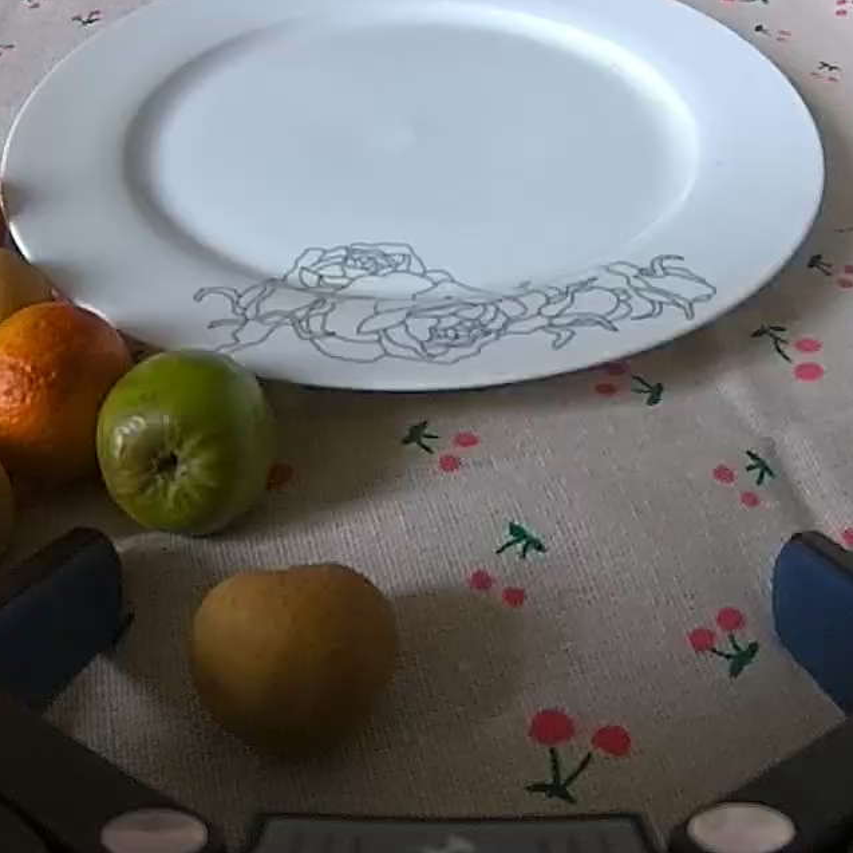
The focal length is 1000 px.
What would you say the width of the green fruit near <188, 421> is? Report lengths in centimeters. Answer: 2.8 centimeters
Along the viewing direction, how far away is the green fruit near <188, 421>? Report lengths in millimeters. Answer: 147 millimeters
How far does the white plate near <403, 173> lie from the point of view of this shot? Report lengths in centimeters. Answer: 23.8 centimeters
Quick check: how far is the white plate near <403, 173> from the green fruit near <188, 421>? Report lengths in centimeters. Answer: 10.8 centimeters
